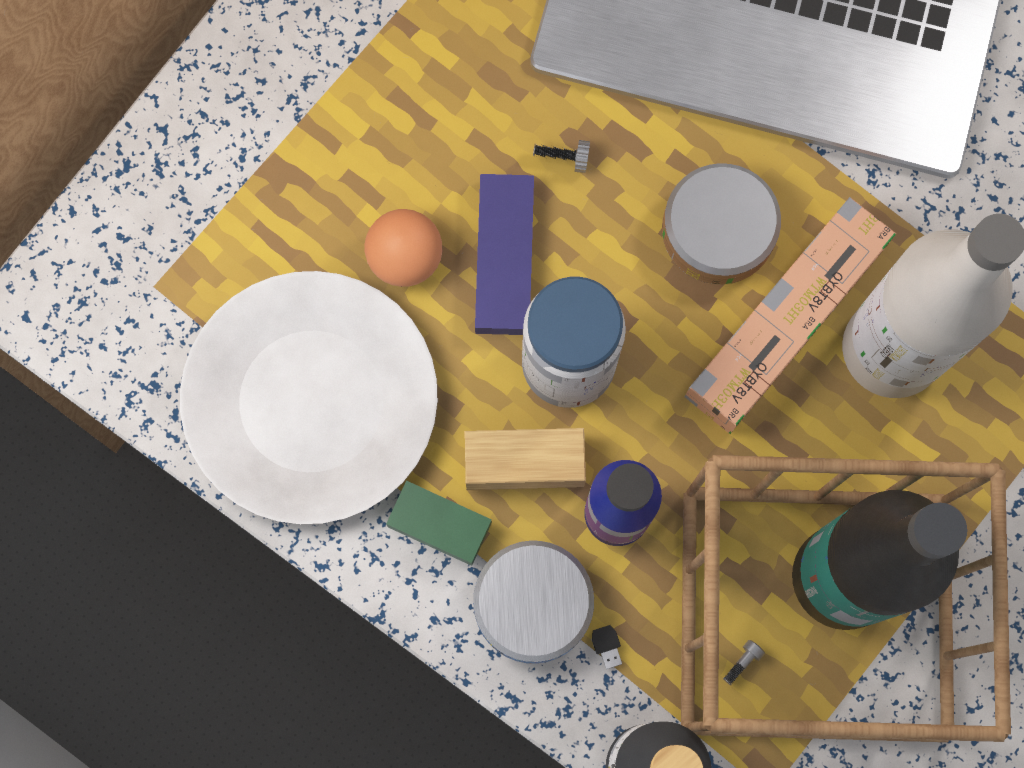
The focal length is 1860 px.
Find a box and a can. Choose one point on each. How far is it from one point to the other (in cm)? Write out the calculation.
Box: at (789, 315), depth ≈ 134.0 cm
Can: at (721, 223), depth ≈ 135.6 cm
Offset across the image ≈ 8.2 cm
Depth offset = 135.6 − 134.0 = 1.6 cm
Distance = √(offset across the image² + depth offset²) = √(8.2² + 1.6²) = 8.4 cm
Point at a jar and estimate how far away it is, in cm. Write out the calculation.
Pixel: (572, 341)
Edge pixels: (523, 342), (623, 342)
Span in the image = 623 − 523 = 100 px
Real span ≈ 6.8 cm
Depth = focal length × real span ÷ span in the image = 1860 × 6.8 ÷ 100 = 126.5 cm
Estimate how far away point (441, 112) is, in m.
1.41
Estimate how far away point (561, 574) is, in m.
1.31
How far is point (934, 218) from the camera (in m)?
1.40
